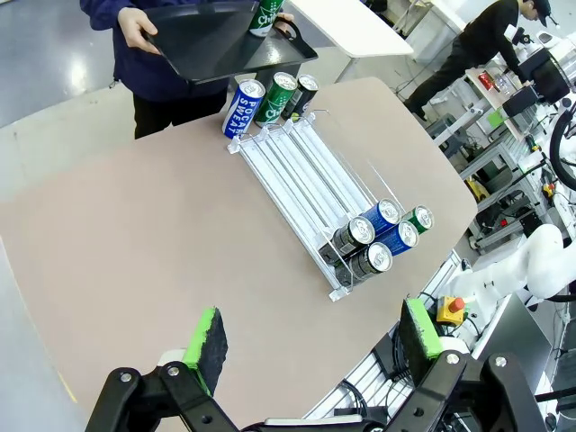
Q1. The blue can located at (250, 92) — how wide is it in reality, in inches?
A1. Roughly 2.0 in

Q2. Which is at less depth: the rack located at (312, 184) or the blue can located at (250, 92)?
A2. The blue can

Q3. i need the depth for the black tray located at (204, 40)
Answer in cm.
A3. Roughly 64.0 cm

